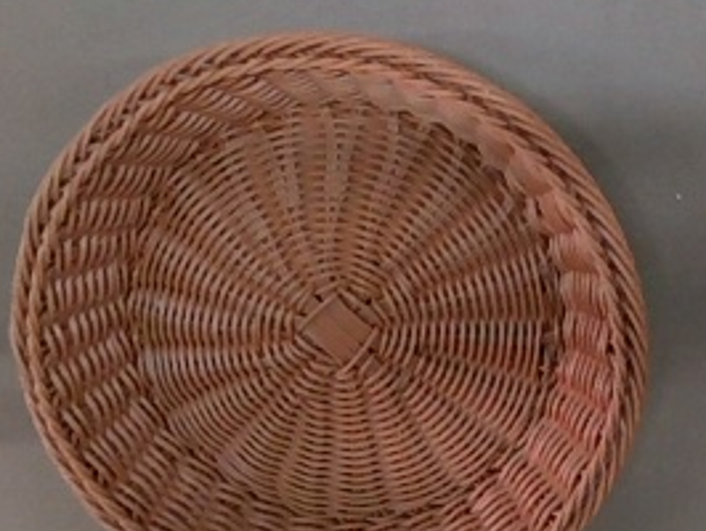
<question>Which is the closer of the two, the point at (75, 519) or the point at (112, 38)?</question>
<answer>point at (112, 38)</answer>
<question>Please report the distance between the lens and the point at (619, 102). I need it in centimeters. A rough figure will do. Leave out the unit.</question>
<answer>48</answer>
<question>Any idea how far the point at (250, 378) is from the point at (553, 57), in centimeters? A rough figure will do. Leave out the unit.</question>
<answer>22</answer>
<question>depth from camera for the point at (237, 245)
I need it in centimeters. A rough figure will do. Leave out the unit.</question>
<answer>53</answer>
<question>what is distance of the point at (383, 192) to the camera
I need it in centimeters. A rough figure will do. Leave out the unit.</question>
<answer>51</answer>
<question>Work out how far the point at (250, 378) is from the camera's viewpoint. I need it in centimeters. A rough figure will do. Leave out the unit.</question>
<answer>55</answer>
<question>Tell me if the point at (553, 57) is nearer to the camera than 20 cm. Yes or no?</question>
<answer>no</answer>
